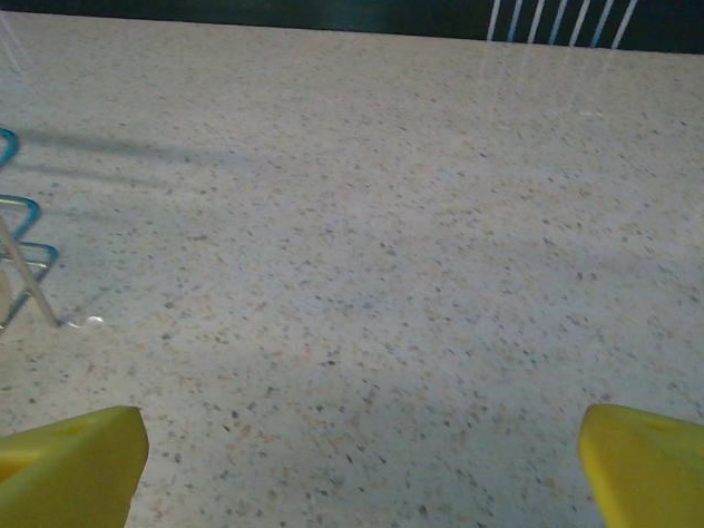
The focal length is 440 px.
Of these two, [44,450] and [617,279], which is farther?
[617,279]

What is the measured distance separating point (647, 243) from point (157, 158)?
11.51 inches

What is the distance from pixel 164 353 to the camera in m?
0.186

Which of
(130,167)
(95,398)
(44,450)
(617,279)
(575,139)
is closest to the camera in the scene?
(44,450)

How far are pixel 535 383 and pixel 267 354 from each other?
112 millimetres

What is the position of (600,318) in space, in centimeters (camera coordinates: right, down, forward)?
(11.4, 2.5, 19.8)

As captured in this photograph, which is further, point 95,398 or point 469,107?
point 469,107

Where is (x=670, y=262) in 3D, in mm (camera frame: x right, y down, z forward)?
(163, -1, 220)

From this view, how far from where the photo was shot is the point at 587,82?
347 mm

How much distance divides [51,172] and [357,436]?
0.249 meters

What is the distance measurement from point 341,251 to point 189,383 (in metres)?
0.096

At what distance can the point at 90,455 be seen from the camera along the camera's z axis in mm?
76

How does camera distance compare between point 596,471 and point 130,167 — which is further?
point 130,167

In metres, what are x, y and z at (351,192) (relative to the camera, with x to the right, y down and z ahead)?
(0.000, -0.042, 0.258)

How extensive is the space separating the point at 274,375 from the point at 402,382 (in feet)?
0.173

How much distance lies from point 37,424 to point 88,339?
0.038m

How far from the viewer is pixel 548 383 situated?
0.581ft

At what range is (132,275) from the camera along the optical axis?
21.5cm

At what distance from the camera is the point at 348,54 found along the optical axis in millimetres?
381

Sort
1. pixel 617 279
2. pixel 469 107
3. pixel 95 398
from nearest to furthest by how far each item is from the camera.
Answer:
pixel 95 398 → pixel 617 279 → pixel 469 107

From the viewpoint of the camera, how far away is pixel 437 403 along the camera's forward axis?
172 millimetres

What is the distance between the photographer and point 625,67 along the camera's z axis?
365mm

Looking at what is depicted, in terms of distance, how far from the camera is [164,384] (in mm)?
177
